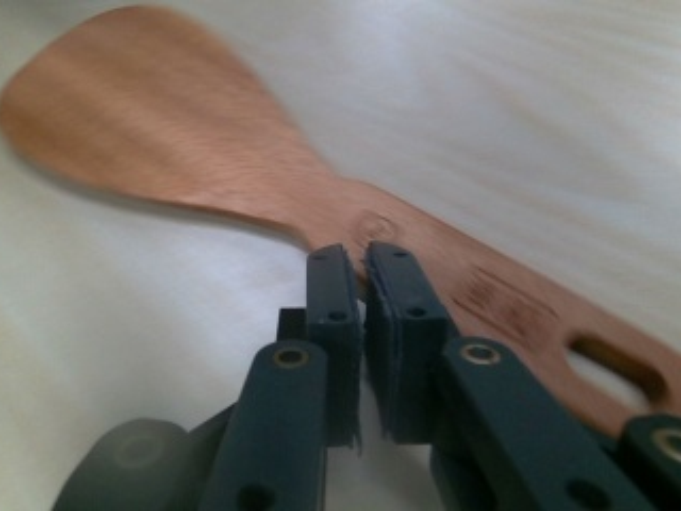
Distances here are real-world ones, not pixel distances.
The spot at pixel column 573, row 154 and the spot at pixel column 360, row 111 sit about 2.5 in from each other.
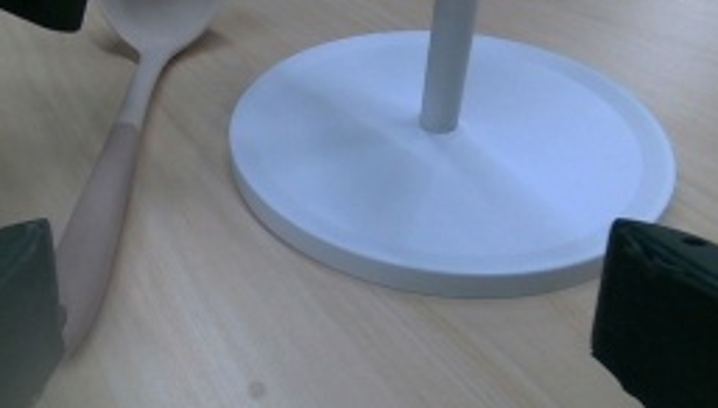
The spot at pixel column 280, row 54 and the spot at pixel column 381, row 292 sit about 8.2 in from each other.
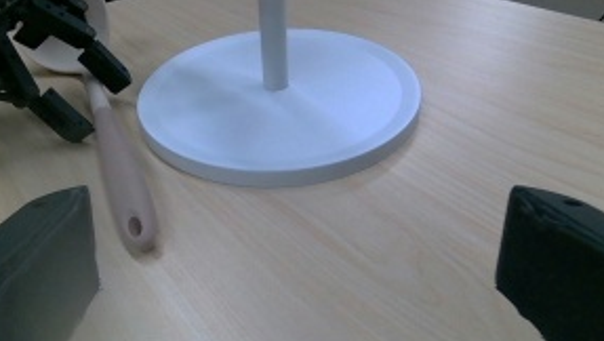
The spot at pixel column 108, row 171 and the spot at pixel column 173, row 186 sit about 1.5 in from each other.
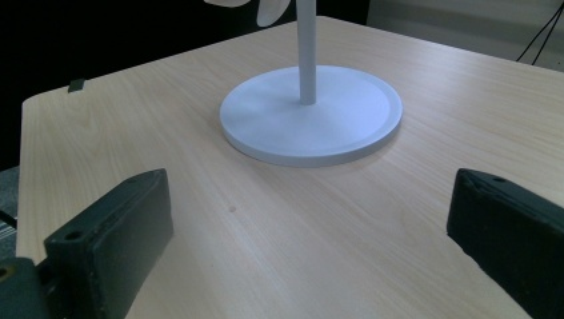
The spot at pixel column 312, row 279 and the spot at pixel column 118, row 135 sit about 11.0 in from each other.
